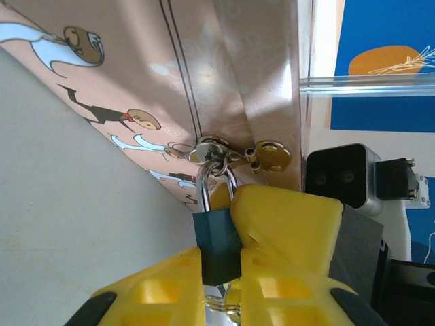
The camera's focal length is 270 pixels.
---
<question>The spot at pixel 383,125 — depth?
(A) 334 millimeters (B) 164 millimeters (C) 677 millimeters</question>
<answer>(C) 677 millimeters</answer>
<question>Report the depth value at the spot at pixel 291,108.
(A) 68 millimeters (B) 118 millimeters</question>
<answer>(A) 68 millimeters</answer>
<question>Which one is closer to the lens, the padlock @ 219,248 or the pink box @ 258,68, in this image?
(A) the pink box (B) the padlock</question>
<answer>(A) the pink box</answer>
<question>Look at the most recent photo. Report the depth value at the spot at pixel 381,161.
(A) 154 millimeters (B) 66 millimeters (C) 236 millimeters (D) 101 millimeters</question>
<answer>(A) 154 millimeters</answer>
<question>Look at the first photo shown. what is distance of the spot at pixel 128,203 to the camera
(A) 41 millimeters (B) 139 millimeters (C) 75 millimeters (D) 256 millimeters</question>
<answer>(B) 139 millimeters</answer>
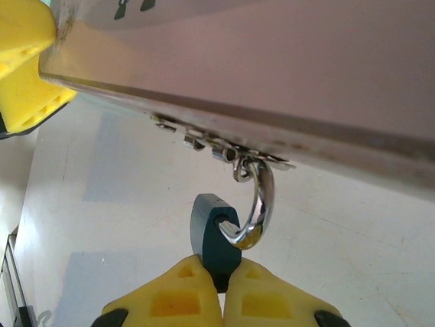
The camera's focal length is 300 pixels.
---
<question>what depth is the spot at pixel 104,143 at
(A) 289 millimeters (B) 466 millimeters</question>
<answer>(A) 289 millimeters</answer>
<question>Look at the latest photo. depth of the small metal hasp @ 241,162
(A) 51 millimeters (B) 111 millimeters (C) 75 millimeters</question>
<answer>(C) 75 millimeters</answer>
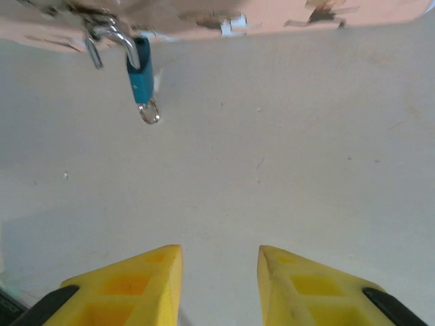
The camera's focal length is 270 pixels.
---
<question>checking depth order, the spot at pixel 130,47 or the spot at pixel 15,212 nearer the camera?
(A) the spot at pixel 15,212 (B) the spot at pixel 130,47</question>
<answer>(B) the spot at pixel 130,47</answer>
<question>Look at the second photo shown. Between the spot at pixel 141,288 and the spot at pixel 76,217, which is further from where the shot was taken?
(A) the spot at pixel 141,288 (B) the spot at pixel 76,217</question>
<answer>(B) the spot at pixel 76,217</answer>
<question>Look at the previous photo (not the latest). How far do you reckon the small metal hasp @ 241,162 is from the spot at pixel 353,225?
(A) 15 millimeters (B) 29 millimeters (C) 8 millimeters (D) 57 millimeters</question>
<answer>(D) 57 millimeters</answer>
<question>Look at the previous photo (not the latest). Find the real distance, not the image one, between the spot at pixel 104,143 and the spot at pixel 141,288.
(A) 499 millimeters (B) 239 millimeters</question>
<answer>(B) 239 millimeters</answer>
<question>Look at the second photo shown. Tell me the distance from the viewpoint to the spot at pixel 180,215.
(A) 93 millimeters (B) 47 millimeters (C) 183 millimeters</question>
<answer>(C) 183 millimeters</answer>
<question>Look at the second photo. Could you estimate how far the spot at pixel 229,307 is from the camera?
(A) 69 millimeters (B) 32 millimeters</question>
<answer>(A) 69 millimeters</answer>
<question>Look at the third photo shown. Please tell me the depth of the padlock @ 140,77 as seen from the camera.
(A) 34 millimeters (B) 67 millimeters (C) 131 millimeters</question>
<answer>(C) 131 millimeters</answer>
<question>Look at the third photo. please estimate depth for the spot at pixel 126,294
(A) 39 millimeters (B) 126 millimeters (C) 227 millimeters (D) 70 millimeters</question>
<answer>(D) 70 millimeters</answer>
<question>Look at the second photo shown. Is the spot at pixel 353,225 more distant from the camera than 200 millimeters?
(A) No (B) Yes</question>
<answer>(A) No</answer>
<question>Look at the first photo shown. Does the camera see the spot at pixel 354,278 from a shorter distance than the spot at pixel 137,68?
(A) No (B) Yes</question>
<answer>(A) No</answer>
